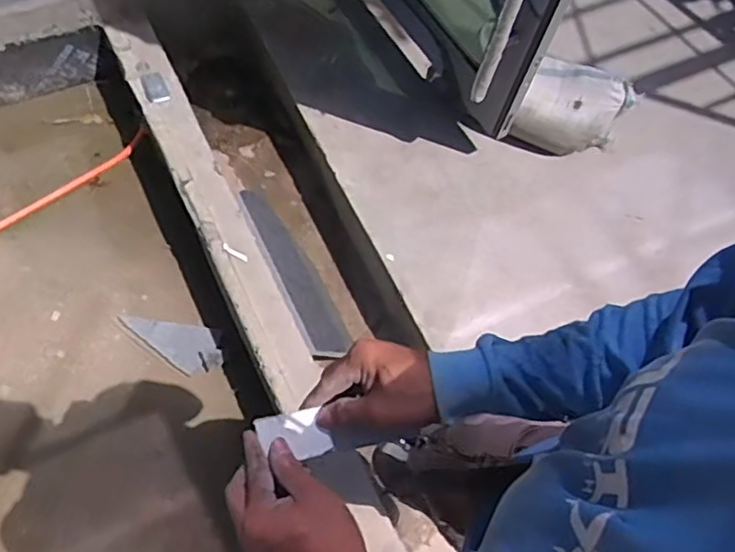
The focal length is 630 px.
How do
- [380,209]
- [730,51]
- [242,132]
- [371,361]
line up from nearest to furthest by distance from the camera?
[371,361], [380,209], [242,132], [730,51]

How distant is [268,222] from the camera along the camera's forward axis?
1842 millimetres

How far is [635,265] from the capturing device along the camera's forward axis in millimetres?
1931

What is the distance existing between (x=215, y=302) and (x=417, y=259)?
22.77 inches

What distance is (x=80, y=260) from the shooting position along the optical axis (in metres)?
1.837

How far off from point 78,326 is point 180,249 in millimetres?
353

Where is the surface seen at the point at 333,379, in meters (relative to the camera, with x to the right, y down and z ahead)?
(-0.028, 0.087, 0.526)

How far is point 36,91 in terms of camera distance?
81.80 inches

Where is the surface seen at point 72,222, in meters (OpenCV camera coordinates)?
(-0.892, -0.162, 1.895)

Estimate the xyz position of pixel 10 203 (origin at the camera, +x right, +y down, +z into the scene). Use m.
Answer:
(-1.101, -0.224, 1.933)

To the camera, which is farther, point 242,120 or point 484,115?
point 242,120

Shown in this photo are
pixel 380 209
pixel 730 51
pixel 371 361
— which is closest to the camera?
pixel 371 361

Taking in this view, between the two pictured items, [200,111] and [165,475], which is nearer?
[165,475]

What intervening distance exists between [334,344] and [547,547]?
4.405ft

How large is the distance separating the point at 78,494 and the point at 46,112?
4.022 ft

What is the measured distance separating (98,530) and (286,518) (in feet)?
4.372

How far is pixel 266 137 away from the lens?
7.092ft

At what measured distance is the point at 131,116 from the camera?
2049 mm

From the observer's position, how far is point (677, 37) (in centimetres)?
240.7

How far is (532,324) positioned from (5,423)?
1429 millimetres

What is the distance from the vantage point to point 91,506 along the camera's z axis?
5.168 feet

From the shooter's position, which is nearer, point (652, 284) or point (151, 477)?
point (151, 477)

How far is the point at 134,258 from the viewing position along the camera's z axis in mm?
1863
